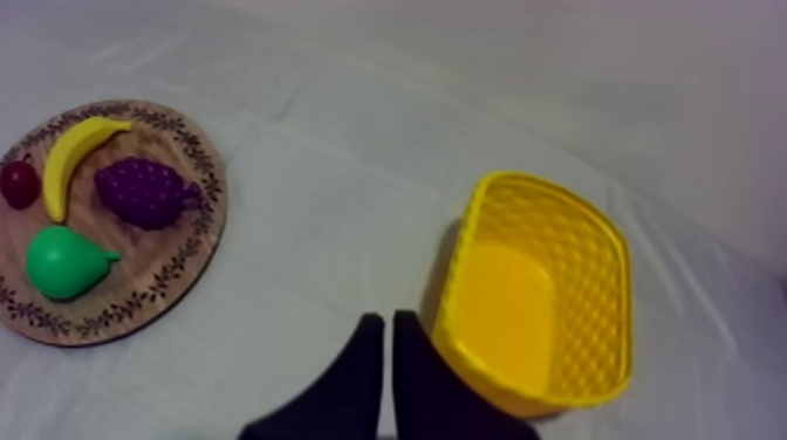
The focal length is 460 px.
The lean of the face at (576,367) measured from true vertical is 16 degrees.
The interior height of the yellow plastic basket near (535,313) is 4.1 in.
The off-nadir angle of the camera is 37 degrees.
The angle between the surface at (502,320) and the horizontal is 1 degree.
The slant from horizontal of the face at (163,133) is 8 degrees.
